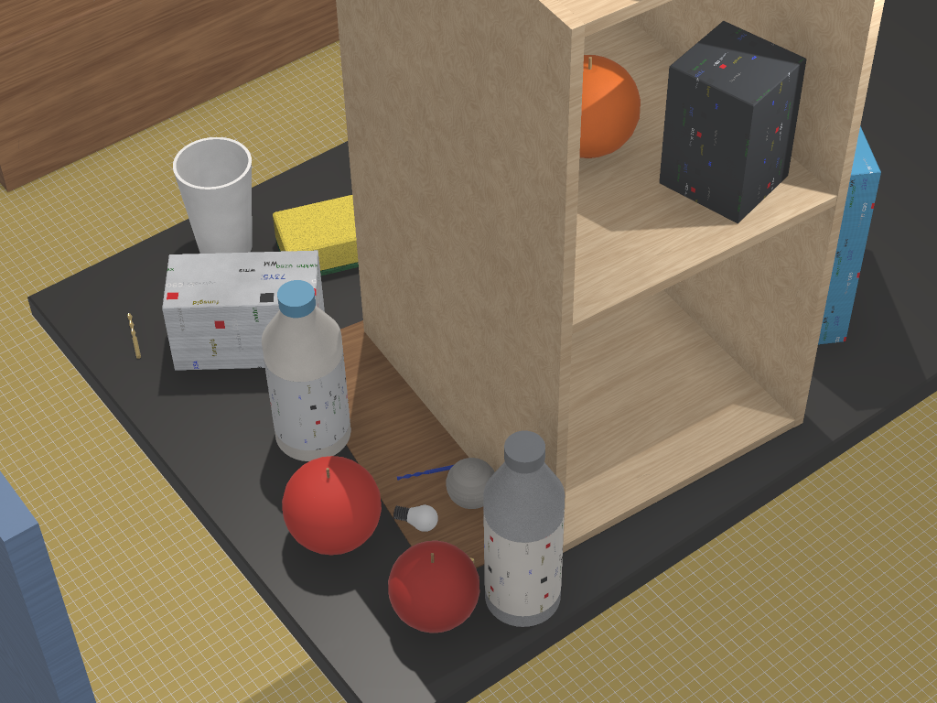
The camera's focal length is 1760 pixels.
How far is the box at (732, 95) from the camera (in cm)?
129.1
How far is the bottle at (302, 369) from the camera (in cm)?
144.8
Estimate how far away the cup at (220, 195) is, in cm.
160.9
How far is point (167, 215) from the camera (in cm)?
288.4
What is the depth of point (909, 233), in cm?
169.9
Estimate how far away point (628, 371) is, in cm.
156.9
